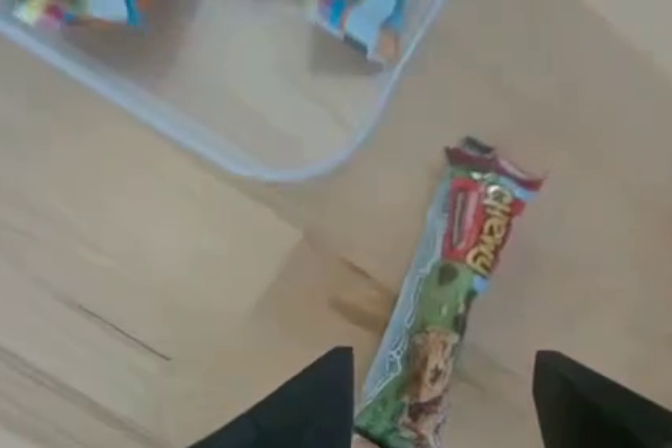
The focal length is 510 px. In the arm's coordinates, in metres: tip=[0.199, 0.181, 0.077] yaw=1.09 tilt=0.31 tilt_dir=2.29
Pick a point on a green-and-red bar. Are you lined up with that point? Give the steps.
Green-and-red bar: at (448, 320)
Where the gripper would land: (410, 323)
Error right in the image ≈ 0.012 m
Error up in the image ≈ 0.002 m
Image right, in the arm's axes = (cos(yaw), sin(yaw)) = (cos(1.09), sin(1.09)) = (0.462, 0.887)
Image up, in the arm's axes = (-sin(yaw), cos(yaw)) = (-0.887, 0.462)
Move = error right · image right + error up · image up = 0.012 · (0.462, 0.887) + 0.002 · (-0.887, 0.462) = (0.004, 0.012) m
Target = tip + move = (0.199, 0.181) + (0.004, 0.012) = (0.203, 0.193) m
Length of the move = √(0.004² + 0.012²) = 0.013 m
Lined up (within 0.02 m)? 0.013 < 0.02, so yes
